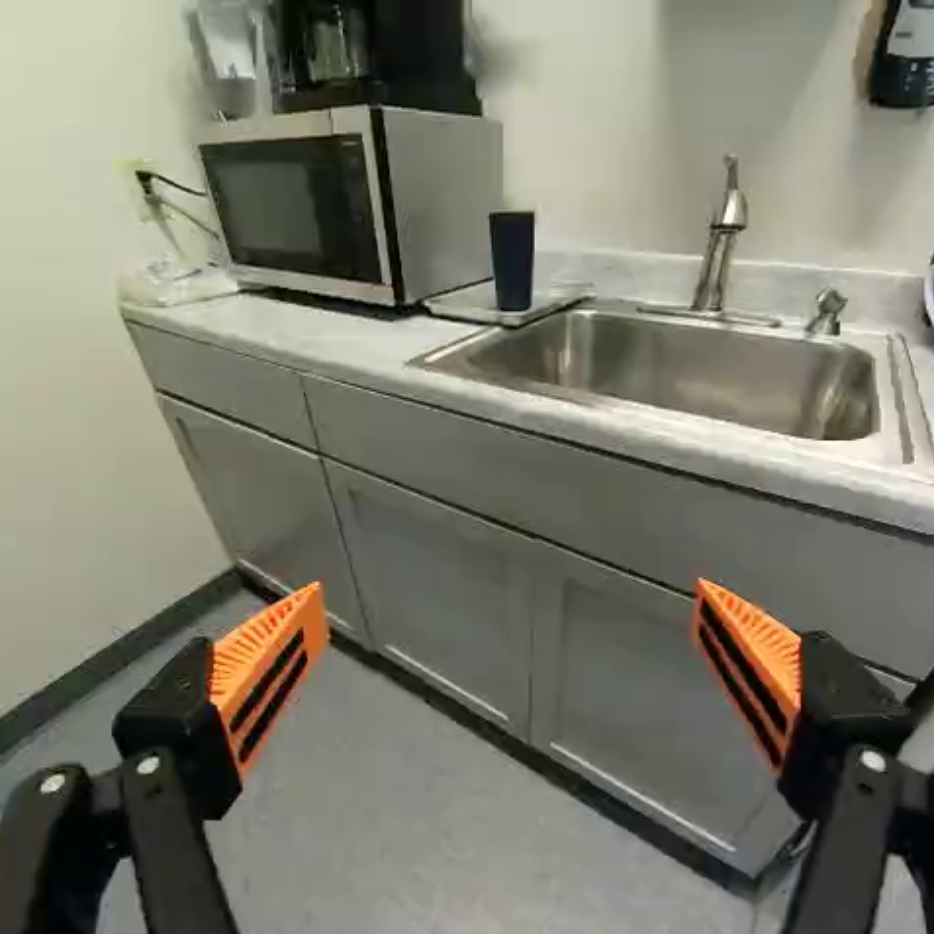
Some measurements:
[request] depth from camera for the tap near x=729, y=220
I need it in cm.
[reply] approximately 62.2 centimetres
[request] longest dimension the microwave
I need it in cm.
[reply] approximately 59.9 centimetres
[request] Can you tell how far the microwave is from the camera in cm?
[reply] approximately 78.6 centimetres
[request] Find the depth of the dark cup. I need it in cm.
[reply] approximately 83.8 centimetres
